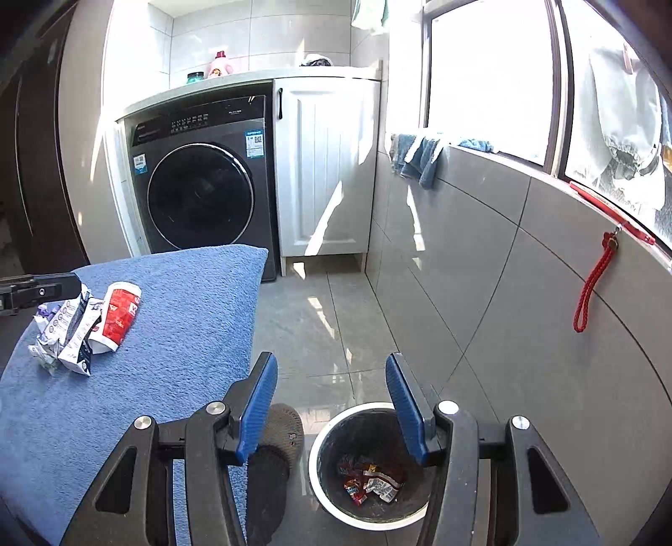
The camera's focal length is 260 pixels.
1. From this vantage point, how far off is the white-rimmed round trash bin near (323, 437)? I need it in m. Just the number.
0.397
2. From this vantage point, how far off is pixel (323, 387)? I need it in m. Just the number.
0.778
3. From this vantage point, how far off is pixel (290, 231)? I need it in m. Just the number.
1.089
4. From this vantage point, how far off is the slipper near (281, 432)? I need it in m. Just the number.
0.573
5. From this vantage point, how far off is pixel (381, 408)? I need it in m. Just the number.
0.447
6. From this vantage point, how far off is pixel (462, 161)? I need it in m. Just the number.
0.428
